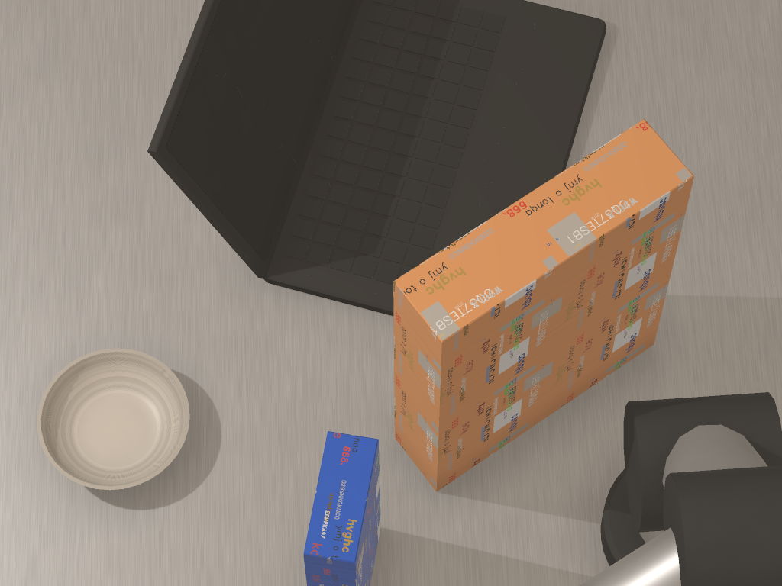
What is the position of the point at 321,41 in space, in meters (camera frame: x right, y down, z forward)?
(-0.056, -0.205, 1.929)

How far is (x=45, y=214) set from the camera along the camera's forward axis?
6.280 ft

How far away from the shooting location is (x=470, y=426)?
5.689 ft

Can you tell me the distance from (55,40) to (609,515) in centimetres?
62.3

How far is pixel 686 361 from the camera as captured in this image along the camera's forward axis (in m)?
1.86

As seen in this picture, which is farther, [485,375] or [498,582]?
[498,582]

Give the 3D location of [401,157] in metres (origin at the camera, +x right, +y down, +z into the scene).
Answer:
(0.008, -0.110, 1.920)

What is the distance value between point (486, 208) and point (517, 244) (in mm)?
321

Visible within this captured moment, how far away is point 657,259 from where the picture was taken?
1696 millimetres

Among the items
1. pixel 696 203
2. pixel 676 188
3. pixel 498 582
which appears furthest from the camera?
pixel 696 203

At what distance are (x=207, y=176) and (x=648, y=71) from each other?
1.336ft

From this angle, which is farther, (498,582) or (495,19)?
(495,19)

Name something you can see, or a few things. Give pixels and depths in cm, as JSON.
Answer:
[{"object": "bowl", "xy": [113, 419], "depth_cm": 183.4}]

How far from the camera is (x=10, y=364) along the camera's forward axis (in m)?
1.86

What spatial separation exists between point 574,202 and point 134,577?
18.18 inches

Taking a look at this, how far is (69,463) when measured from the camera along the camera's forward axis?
1.81 metres

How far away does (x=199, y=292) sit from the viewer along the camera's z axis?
6.181 feet

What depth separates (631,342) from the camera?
1.82 metres
